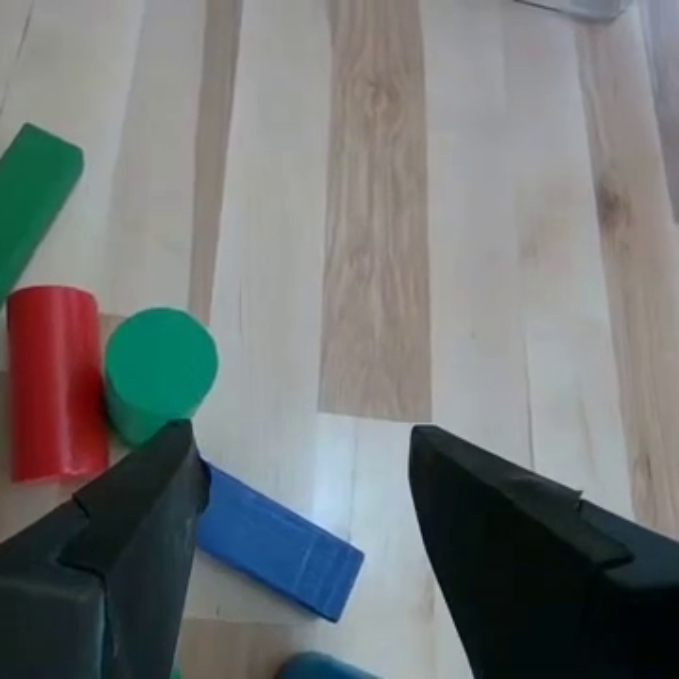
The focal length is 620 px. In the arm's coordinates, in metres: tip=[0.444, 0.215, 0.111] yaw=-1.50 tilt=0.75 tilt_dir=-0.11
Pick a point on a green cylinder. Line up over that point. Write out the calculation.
Green cylinder: pixel (159, 364)
Spot straight below the gripper: (234, 507)
Offset right in the picture ~ -0.028 m
Offset up in the picture ~ 0.030 m
Picture right, in the arm's axes = (cos(yaw), sin(yaw)) = (cos(-1.50), sin(-1.50)) = (0.071, -0.997)
Picture up, in the arm's axes = (-sin(yaw), cos(yaw)) = (0.997, 0.071)
Move = offset right * picture right + offset up * picture up = -0.028 * (0.071, -0.997) + 0.030 * (0.997, 0.071) = (0.028, 0.030) m
Target = tip + move = (0.444, 0.215) + (0.028, 0.030) = (0.472, 0.245) m
Distance to move = sqrt(0.028**2 + 0.030**2) = 0.041 m
Lined up before the move (within 0.02 m)? 0.041 >= 0.02, so no
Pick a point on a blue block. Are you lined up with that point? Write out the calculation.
Blue block: pixel (255, 534)
Spot straight below the gripper: (234, 507)
Offset right in the picture ~ 0.006 m
Offset up in the picture ~ -0.008 m
Picture right, in the arm's axes = (cos(yaw), sin(yaw)) = (cos(-1.50), sin(-1.50)) = (0.071, -0.997)
Picture up, in the arm's axes = (-sin(yaw), cos(yaw)) = (0.997, 0.071)
Move = offset right * picture right + offset up * picture up = 0.006 * (0.071, -0.997) + (-0.008) * (0.997, 0.071) = (-0.008, -0.007) m
Target = tip + move = (0.444, 0.215) + (-0.008, -0.007) = (0.436, 0.208) m
Distance to move = sqrt((-0.008)**2 + (-0.007)**2) = 0.011 m
Lined up (within 0.02 m)? 0.011 < 0.02, so yes
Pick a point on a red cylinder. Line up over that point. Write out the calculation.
Red cylinder: pixel (55, 359)
Spot straight below the gripper: (234, 507)
Offset right in the picture ~ -0.058 m
Offset up in the picture ~ 0.040 m
Picture right, in the arm's axes = (cos(yaw), sin(yaw)) = (cos(-1.50), sin(-1.50)) = (0.071, -0.997)
Picture up, in the arm's axes = (-sin(yaw), cos(yaw)) = (0.997, 0.071)
Move = offset right * picture right + offset up * picture up = -0.058 * (0.071, -0.997) + 0.040 * (0.997, 0.071) = (0.036, 0.061) m
Target = tip + move = (0.444, 0.215) + (0.036, 0.061) = (0.480, 0.276) m
Distance to move = sqrt(0.036**2 + 0.061**2) = 0.071 m
Lined up before the move (within 0.02 m)? 0.071 >= 0.02, so no
